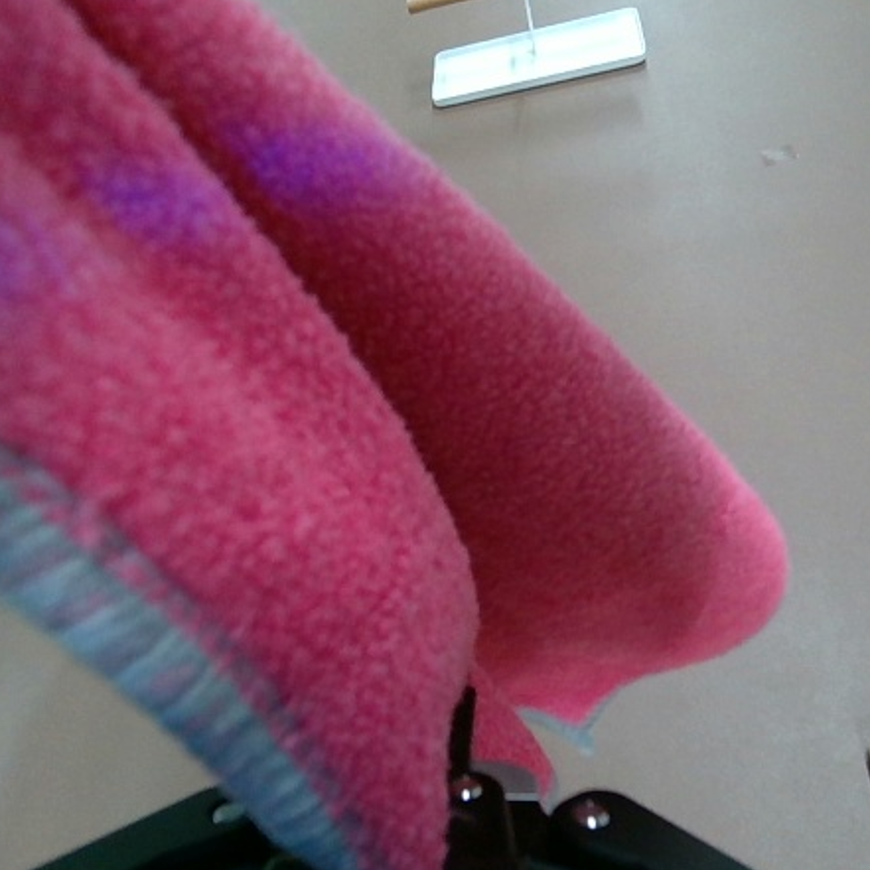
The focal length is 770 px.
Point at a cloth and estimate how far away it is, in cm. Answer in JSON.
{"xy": [247, 373], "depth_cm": 9.1}
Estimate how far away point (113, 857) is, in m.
0.101
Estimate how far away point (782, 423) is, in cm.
52.3
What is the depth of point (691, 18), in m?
0.839
